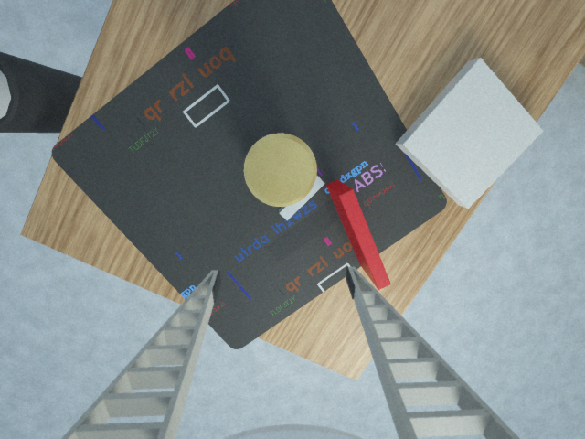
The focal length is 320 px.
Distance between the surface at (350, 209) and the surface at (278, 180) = 99 millimeters
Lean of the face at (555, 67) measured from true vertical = 90 degrees
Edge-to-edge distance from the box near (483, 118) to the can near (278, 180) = 120 millimeters
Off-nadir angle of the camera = 16 degrees
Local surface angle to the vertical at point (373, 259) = 90 degrees
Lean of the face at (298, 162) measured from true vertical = 90 degrees
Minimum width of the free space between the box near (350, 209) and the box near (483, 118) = 86 millimeters
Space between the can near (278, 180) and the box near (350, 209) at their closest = 38 millimeters
